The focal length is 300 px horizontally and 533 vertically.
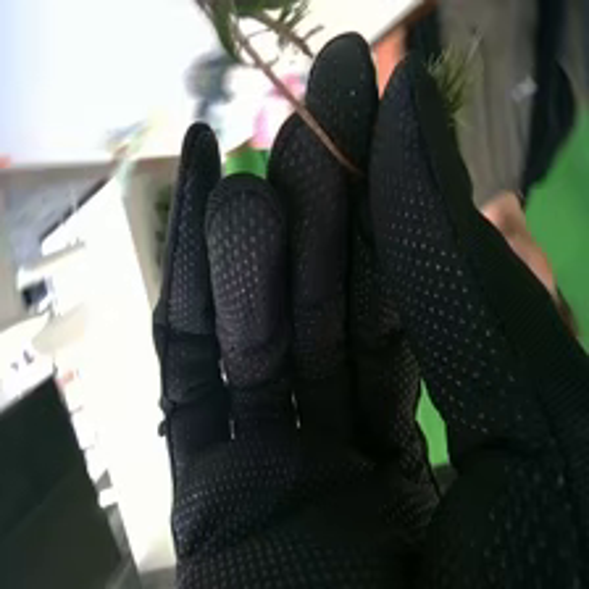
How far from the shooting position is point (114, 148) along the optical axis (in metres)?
0.247

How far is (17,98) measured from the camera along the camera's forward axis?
156 mm

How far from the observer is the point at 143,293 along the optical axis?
9.325 feet

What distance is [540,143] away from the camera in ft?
2.336

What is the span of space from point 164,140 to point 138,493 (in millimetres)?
3555

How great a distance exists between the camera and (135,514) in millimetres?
3233

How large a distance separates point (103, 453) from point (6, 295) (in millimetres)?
1819

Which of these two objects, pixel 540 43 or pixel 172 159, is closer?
pixel 172 159

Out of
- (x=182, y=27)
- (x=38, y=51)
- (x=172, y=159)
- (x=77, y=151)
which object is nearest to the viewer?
(x=38, y=51)

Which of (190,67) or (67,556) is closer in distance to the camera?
(190,67)

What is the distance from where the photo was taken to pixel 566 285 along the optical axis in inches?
44.45

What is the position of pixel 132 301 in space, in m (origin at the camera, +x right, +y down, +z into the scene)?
(-1.599, 0.046, 2.872)

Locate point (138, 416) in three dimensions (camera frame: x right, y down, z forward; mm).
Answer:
(-1651, 724, 3061)

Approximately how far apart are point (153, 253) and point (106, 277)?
18.89 inches

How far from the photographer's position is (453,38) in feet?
2.360

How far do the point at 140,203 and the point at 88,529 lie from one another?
2358mm

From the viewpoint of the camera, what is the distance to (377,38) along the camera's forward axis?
14.84 inches

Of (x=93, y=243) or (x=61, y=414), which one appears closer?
(x=61, y=414)

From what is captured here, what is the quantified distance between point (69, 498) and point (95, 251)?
8.229 ft

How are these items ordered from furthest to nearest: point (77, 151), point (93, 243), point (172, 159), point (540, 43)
point (93, 243) > point (540, 43) > point (172, 159) > point (77, 151)

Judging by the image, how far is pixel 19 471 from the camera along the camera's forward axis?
2.395 feet

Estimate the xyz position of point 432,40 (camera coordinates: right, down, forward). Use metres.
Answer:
(0.335, -0.351, 0.730)

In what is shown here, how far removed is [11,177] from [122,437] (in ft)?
11.457
